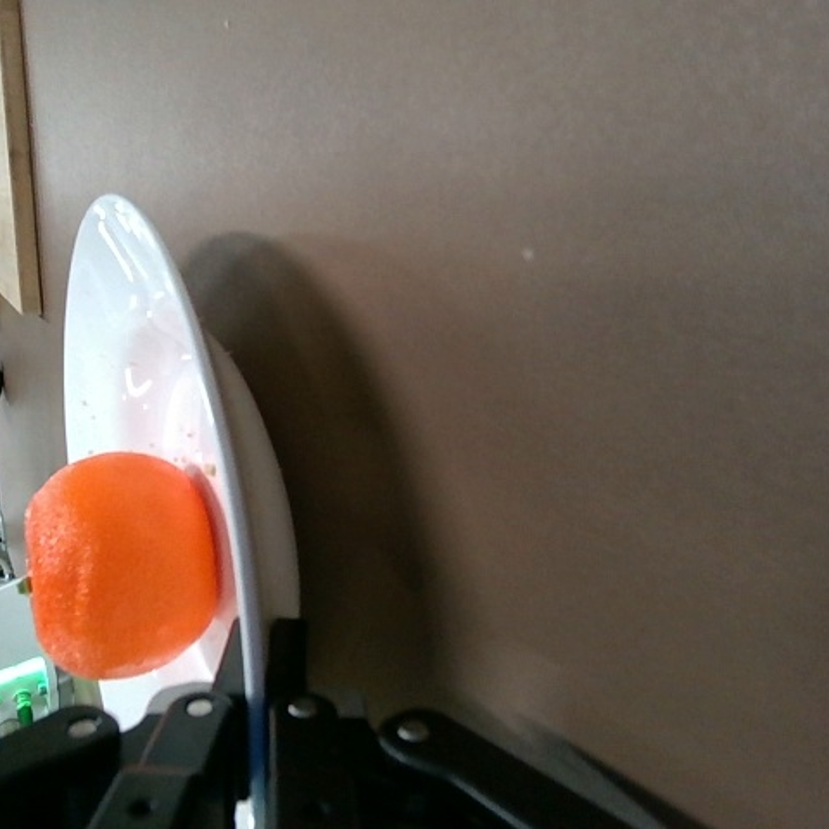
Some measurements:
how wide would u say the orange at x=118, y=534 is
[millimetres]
I'd estimate 53 millimetres.
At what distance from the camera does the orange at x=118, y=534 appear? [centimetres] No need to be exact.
About 19 centimetres from the camera.
